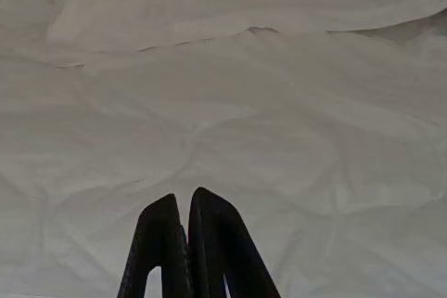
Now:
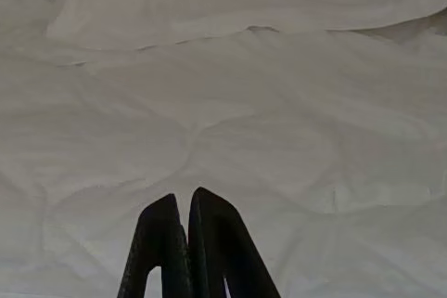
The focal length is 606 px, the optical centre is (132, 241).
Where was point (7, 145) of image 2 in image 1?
[8, 146]
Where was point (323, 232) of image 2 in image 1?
[323, 233]
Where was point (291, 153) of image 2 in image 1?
[291, 154]
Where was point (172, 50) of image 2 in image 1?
[173, 51]
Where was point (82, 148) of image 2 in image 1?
[82, 149]
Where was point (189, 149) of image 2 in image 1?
[189, 150]
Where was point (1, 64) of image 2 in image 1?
[2, 65]
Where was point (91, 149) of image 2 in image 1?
[91, 150]
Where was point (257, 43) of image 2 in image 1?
[257, 44]
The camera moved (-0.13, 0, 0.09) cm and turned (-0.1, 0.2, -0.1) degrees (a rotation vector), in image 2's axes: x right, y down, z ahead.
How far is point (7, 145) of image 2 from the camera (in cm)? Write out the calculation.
In image 1: (8, 146)
Lens distortion: small
Without the rotation = (8, 146) rotated by (0.1, -0.2, 0.1) degrees = (6, 145)
Disparity in x = 6 − 7 = -1 px, too small to triangulate
Depth by eye ≈ 72.0 cm
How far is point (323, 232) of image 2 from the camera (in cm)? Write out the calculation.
In image 1: (323, 233)
Lens distortion: small
Without the rotation = (323, 233) rotated by (0.1, -0.2, 0.1) degrees = (321, 232)
Disparity in x = 321 − 323 = -2 px, too small to triangulate
Depth by eye ≈ 60.5 cm
